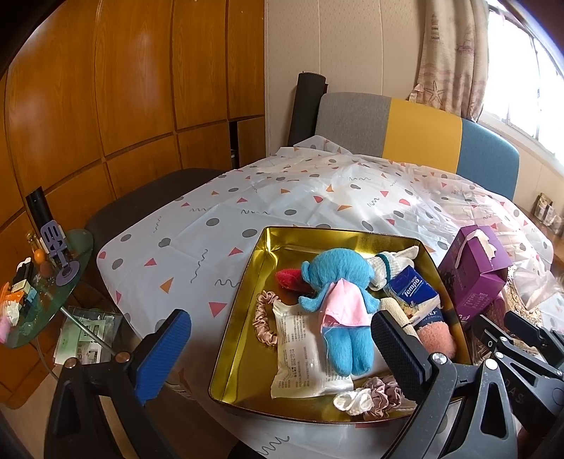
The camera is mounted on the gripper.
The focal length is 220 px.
Operator: what is distance of the patterned cloth at 247,212 to the camera
A. 80 cm B. 50 cm
Robot: B
Operator: Say which is nearer to the lens: the pink cape at 338,304 or the blue Tempo tissue pack at 411,286.
A. the blue Tempo tissue pack B. the pink cape
Robot: B
Operator: Based on this photo, what's the distance between the patterned cloth at 247,212 and the blue Tempo tissue pack at 411,286?
A. 63 cm B. 38 cm C. 104 cm
Robot: B
Operator: From where this photo was taken, how far away is the white packet at 303,353?
A. 9 cm B. 4 cm C. 43 cm D. 20 cm
Robot: D
Operator: Let me know whether the gold tin tray at 240,339 is farther from the camera than 20 cm.
A. Yes B. No
Robot: A
Operator: camera to the point at 304,91 distance pls
A. 209 cm B. 103 cm
Robot: B
